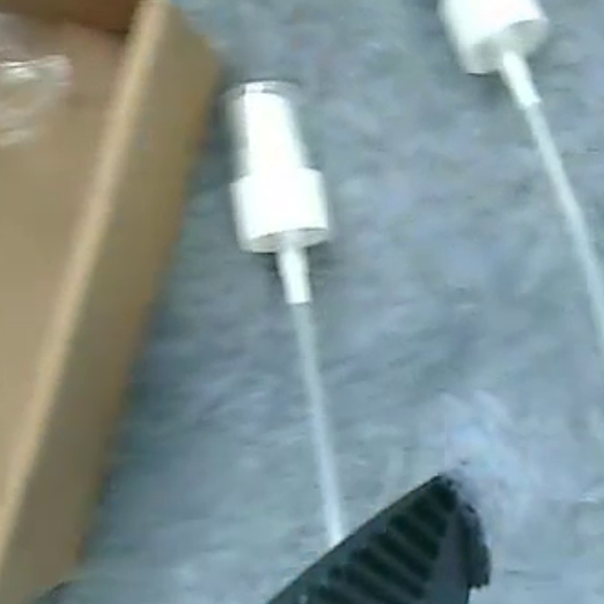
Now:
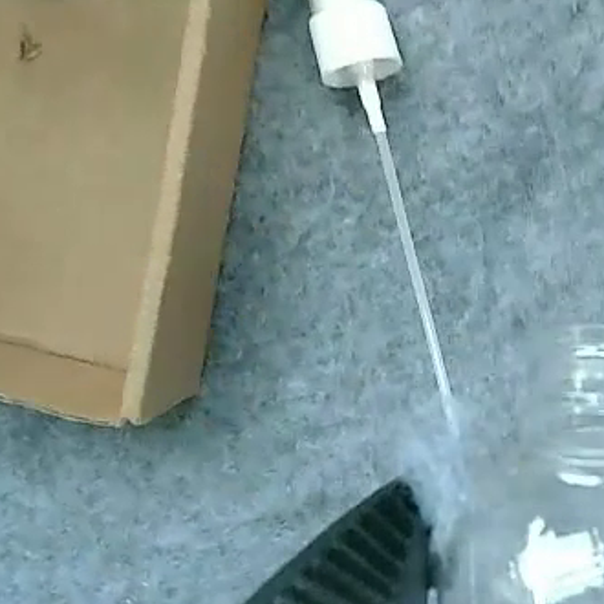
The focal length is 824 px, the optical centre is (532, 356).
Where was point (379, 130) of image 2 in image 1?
[299, 301]
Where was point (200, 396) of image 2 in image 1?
[77, 581]
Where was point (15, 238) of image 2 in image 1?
out of view
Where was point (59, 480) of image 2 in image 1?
out of view
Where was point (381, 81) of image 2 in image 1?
[311, 248]
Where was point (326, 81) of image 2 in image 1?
[246, 247]
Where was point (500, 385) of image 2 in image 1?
hidden
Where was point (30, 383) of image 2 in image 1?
out of view
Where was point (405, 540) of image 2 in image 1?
on the gripper
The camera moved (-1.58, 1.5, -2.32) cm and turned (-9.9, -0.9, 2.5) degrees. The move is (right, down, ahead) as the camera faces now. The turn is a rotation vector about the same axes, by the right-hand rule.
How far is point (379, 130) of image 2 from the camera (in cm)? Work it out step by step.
Match in image 1: (299, 301)
Lens distortion: small
Corrected for the turn = (299, 301) rotated by (9.9, 0.9, -2.5) degrees = (302, 166)
Parallax in x = 302 - 379 = -77 px
Pixels from centre = 302 - 532 = -230 px
Depth = (focal length × move right - pixels from centre × move ahead) / parallax = (824 × (-1.58) - (-230) × (-2.32)) / (-77) = (-1301.92 - 533.6) / (-77) = -1835.52 / (-77) = 23.8 cm
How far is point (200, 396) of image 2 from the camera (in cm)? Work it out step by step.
Match in image 1: (77, 581)
Lens distortion: small
Corrected for the turn = (77, 581) rotated by (9.9, 0.9, -2.5) degrees = (115, 451)
Parallax in x = 115 - 200 = -85 px
Pixels from centre = 115 - 532 = -417 px
Depth = (focal length × move right - pixels from centre × move ahead) / parallax = (824 × (-1.58) - (-417) × (-2.32)) / (-85) = (-1301.92 - 967.44) / (-85) = -2269.36 / (-85) = 26.7 cm
